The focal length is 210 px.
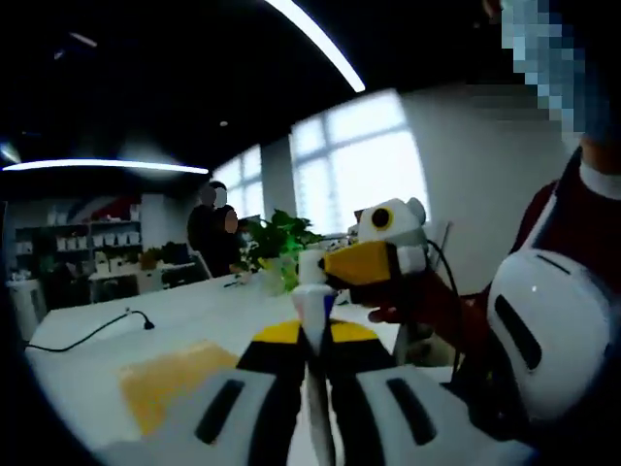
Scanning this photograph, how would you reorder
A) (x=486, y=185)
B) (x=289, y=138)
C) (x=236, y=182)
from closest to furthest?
1. (x=486, y=185)
2. (x=289, y=138)
3. (x=236, y=182)

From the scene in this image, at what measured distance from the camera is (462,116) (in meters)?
1.64

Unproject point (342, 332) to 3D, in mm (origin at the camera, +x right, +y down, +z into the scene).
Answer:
(13, 53, 97)

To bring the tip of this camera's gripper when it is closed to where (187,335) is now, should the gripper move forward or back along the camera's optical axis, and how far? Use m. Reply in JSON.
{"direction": "forward", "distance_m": 0.266}

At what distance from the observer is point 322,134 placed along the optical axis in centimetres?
269.6

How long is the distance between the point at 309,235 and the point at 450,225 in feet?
2.31

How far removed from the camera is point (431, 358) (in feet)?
3.37

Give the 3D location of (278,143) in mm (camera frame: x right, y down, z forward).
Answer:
(-623, -1453, 3112)

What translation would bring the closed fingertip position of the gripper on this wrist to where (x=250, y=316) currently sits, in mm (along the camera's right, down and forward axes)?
(-194, 204, 424)

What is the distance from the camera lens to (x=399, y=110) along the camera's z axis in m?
2.08

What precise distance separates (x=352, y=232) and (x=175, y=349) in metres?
1.40

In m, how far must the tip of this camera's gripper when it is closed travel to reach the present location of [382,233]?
0.14

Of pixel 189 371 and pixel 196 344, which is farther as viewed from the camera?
pixel 196 344

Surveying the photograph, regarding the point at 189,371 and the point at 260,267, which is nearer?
the point at 189,371

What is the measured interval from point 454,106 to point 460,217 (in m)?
1.37

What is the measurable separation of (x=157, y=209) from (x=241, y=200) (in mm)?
2718

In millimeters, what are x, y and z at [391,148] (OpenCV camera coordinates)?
(908, -1003, 2201)

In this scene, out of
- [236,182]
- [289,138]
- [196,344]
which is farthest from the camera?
[236,182]

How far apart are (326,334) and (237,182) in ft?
13.32

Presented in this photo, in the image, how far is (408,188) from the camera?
6.972 ft

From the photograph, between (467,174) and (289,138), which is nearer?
(467,174)

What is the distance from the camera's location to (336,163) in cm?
261.1

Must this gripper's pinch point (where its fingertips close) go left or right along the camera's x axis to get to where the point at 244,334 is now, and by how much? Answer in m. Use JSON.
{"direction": "left", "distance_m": 0.172}

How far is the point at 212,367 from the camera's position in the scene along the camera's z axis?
9.24 inches

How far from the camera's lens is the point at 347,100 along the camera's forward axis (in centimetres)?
244.3

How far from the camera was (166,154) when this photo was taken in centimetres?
315.3

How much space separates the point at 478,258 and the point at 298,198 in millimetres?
2533
